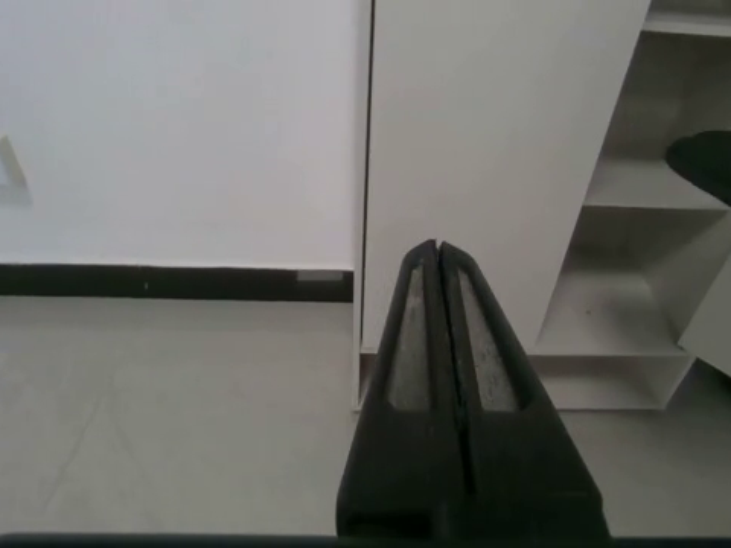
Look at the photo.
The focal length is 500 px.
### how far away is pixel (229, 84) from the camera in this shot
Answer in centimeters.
53.4 centimeters

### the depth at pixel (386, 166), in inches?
15.1 inches

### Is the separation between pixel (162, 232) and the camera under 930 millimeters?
yep

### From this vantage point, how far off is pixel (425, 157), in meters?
0.381 meters

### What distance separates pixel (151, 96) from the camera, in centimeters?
53.8 centimeters

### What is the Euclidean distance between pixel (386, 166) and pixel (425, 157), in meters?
0.031 meters

